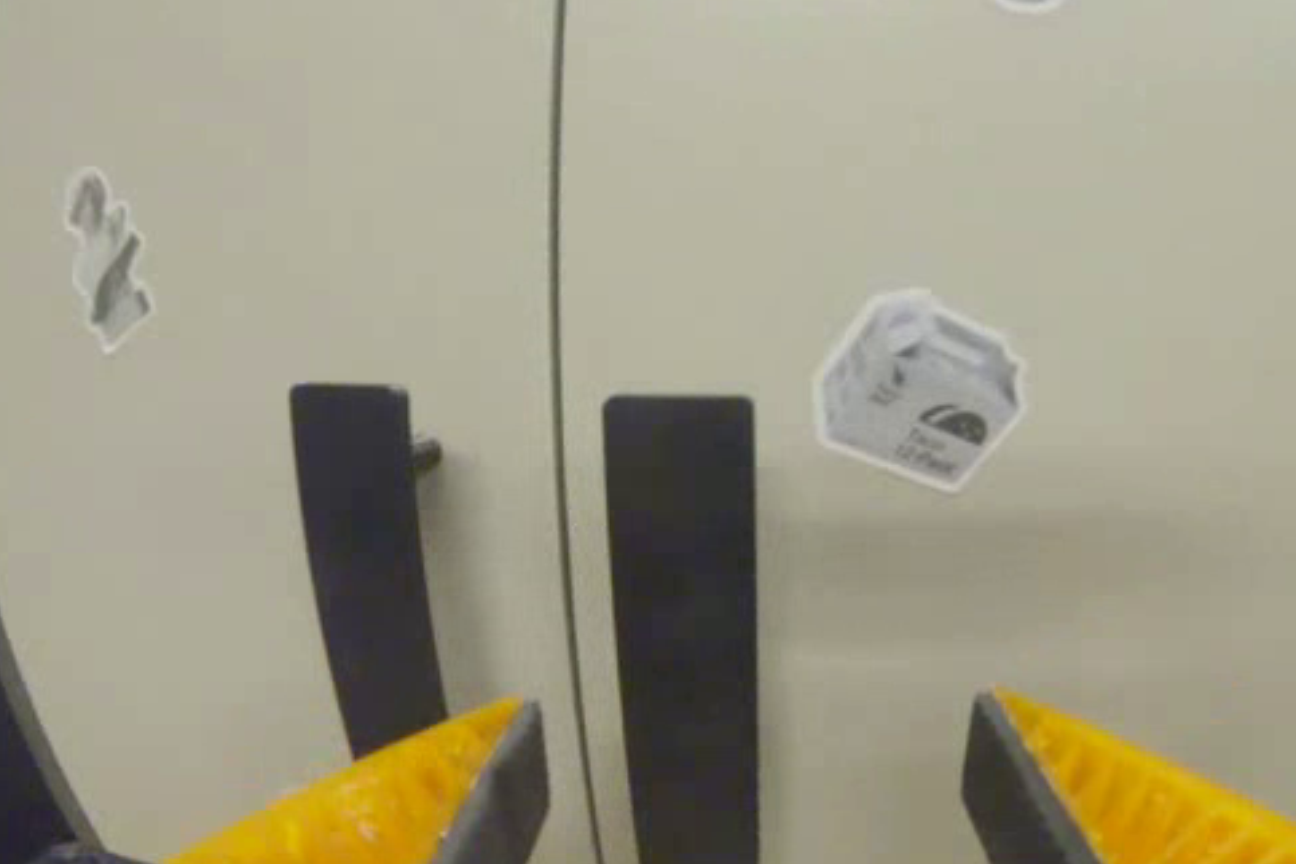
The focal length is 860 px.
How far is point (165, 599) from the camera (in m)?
0.223
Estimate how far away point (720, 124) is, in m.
0.193
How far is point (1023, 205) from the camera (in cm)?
18.7
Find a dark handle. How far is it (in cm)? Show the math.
Position in the image: (685, 564)
Opposite edges: (617, 646), (754, 644)
Size in the image = √((754 - 617)² + (646 - 644)²) = 137 px
Actual size ≈ 3.1 cm
Depth = focal length × actual size / size in the image = 860 × 3.1 / 137 = 19.5 cm
